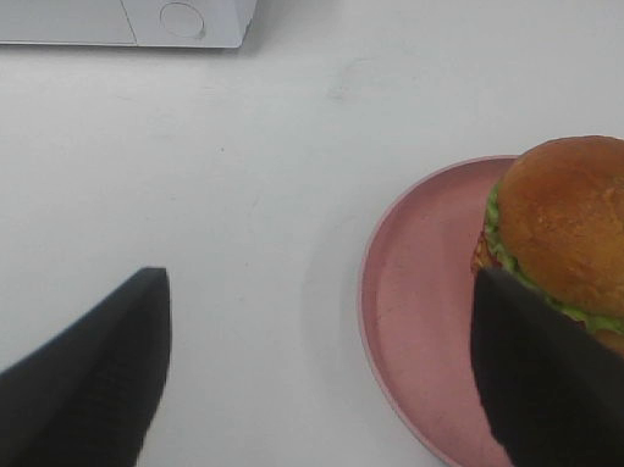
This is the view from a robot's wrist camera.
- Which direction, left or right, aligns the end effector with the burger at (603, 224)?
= right
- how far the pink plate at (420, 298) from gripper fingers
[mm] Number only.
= 269
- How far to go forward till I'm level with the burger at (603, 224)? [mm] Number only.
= 150
